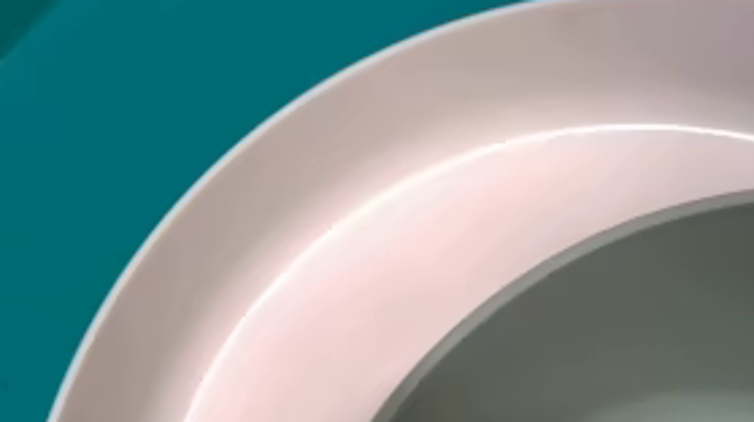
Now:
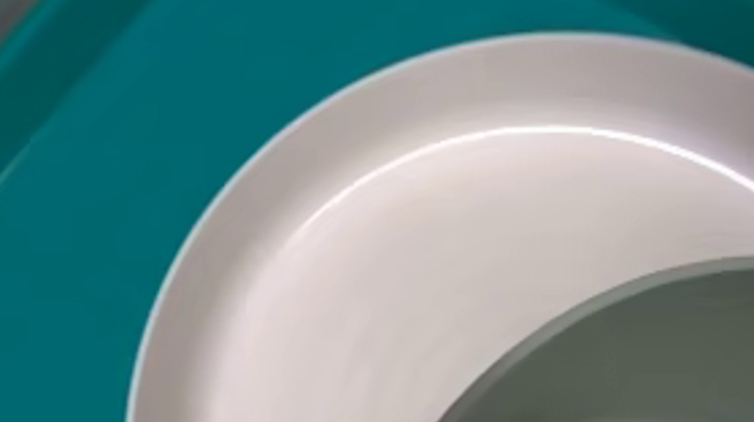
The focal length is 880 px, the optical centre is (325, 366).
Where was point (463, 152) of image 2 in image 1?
[509, 168]
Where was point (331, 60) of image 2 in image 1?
[326, 44]
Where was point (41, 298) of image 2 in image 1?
out of view
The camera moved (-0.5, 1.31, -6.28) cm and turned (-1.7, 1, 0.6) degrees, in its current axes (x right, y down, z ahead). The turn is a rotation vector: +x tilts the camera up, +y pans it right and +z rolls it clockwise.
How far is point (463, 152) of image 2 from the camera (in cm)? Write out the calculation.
Match in image 1: (509, 168)
Lens distortion: small
Corrected for the turn = (509, 168) rotated by (1.7, -1, -0.6) degrees = (492, 139)
Shift in x = 492 - 463 = 29 px
Pixels from centre = 492 - 325 = 167 px
Depth = (focal length * move right - pixels from centre * move ahead) / shift = (880 * (-0.5) - 167 * (-6.28)) / 29 = (-440 - (-1048.76)) / 29 = 608.76 / 29 = 21.0 cm
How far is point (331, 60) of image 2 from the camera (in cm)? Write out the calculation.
Match in image 1: (326, 44)
Lens distortion: small
Corrected for the turn = (326, 44) rotated by (1.7, -1, -0.6) degrees = (307, 14)
Shift in y = 14 - 60 = -46 px
Pixels from centre = 14 - 366 = -352 px
Depth = (focal length * move down - pixels from centre * move ahead) / shift = (880 * 1.31 - (-352) * (-6.28)) / (-46) = (1152.8 - 2210.56) / (-46) = -1057.76 / (-46) = 23.0 cm
